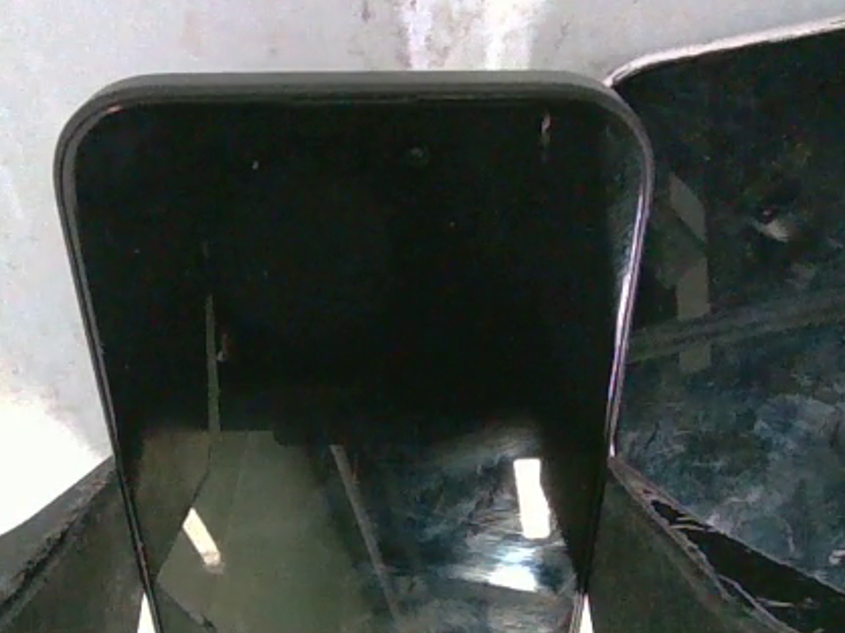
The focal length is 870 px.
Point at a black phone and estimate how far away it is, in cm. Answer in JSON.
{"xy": [356, 235], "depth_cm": 10.5}
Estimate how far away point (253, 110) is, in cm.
9.8
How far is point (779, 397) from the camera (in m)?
0.147
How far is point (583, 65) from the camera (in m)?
0.132
